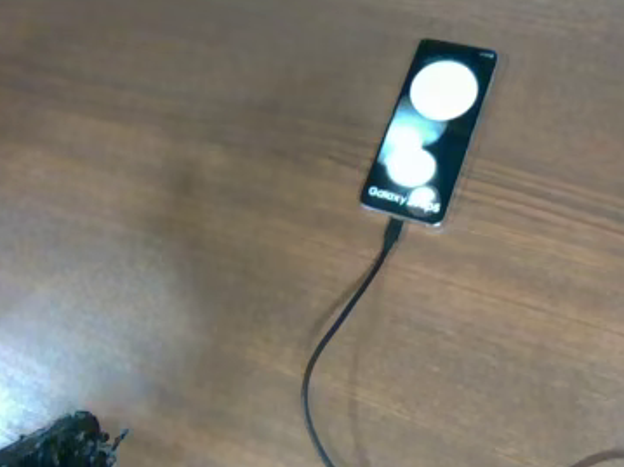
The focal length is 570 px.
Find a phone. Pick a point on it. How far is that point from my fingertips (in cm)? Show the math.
Where the fingertips would meet: pixel (378, 446), depth ≈ 9.5 cm
Phone: pixel (428, 134), depth ≈ 47.1 cm
Forward = object depth - fingertip depth = 47.1 - 9.5 = 37.6 cm
Right of the fingertips ≈ 4.1 cm
Down from the fingertips ≈ -12.3 cm
Distance = √(forward² + right² + down²) = √(37.6² + 4.1² + (-12.3)²) = 39.8 cm
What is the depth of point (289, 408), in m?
0.421
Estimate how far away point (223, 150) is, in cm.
50.6
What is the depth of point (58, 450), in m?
0.081
